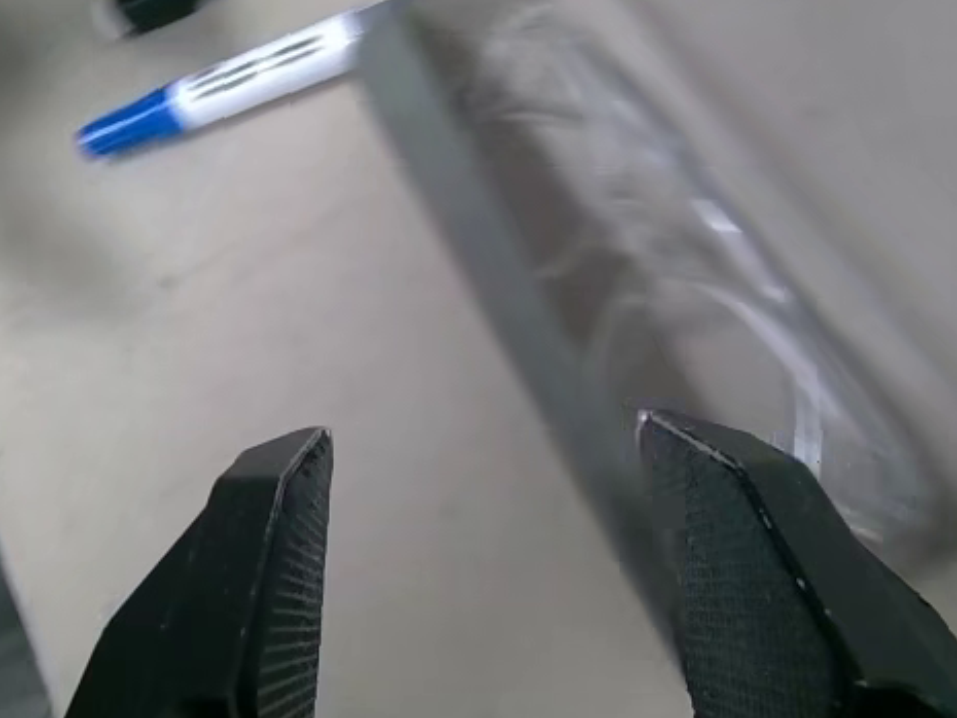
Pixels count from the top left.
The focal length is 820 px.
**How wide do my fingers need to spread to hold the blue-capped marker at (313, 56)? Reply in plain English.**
To fit around the blue-capped marker at (313, 56), the fingers should spread 1.3 centimetres.

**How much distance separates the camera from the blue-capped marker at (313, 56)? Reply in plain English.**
Relative to the camera, the blue-capped marker at (313, 56) sits at a depth of 20.4 centimetres.

